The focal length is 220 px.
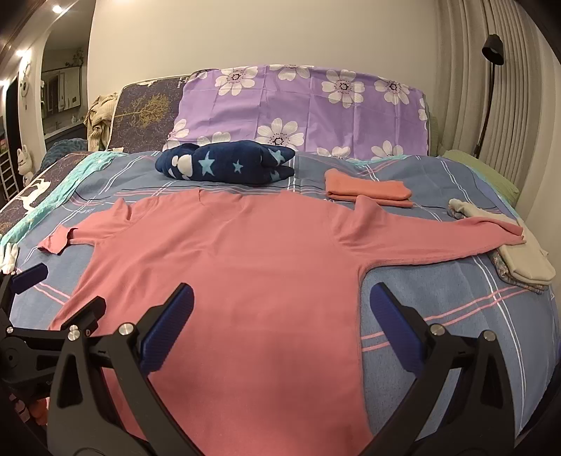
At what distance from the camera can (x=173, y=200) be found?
16.06 inches

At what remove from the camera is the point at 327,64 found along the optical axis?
40.06 inches

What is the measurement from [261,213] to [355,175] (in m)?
0.481

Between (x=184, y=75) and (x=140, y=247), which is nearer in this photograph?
(x=140, y=247)

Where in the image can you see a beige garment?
[519, 252]

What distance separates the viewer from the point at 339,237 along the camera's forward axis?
31.6 centimetres

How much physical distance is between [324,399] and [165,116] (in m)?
1.357

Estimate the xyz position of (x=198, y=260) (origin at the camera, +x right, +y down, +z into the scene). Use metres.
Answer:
(-0.111, 0.051, 0.274)

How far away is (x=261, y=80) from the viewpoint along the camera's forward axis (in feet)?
3.229

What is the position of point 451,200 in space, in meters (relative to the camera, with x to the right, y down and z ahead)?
(0.438, -0.056, 0.425)

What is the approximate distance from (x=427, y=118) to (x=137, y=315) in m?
1.504

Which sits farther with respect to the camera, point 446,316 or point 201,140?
point 201,140

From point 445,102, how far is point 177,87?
5.810ft

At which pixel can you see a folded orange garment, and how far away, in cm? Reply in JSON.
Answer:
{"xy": [368, 189], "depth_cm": 43.3}

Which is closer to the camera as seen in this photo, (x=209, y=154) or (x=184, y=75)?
(x=209, y=154)

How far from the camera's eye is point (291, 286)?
0.246 m

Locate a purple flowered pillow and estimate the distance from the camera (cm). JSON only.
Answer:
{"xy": [302, 108], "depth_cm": 99.9}

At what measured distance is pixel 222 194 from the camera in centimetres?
42.5

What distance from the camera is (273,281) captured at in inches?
9.90

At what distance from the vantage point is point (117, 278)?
226 mm
